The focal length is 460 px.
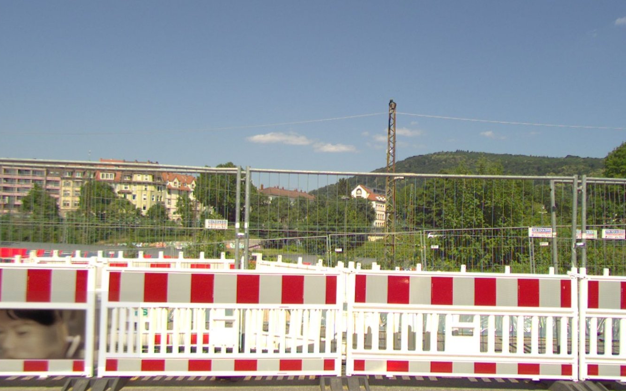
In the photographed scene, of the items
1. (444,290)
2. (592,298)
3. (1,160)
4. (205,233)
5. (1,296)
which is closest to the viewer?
(1,296)

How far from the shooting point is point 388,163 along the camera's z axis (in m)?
31.6

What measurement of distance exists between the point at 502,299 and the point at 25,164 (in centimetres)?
1290

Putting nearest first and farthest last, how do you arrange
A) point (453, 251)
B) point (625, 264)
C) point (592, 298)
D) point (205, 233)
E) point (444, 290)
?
point (592, 298), point (444, 290), point (625, 264), point (453, 251), point (205, 233)

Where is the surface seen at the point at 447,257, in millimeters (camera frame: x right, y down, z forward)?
(6320, 2802, 21527)

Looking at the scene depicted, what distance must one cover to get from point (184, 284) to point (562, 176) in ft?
72.1

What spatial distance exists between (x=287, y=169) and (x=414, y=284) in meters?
15.0

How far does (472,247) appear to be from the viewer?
1953cm

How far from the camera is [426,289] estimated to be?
15.3m

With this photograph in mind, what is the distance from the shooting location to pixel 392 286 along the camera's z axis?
1793cm

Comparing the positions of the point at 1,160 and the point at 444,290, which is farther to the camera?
the point at 444,290

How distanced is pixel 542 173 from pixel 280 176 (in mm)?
2652

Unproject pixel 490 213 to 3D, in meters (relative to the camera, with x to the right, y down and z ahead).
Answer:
(7.79, 0.75, 20.11)

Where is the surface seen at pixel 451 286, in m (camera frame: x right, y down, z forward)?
(5.01, 3.17, 16.55)

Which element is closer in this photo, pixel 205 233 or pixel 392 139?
pixel 205 233

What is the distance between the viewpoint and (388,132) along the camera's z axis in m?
31.6

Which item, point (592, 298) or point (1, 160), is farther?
point (592, 298)

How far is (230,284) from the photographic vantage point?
914 inches

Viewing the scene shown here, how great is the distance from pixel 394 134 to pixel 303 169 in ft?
90.7

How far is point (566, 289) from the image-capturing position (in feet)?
46.3

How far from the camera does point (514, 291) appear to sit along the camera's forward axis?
13.9 meters

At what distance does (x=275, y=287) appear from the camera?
20.8 m

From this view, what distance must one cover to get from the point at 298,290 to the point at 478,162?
10.1 metres
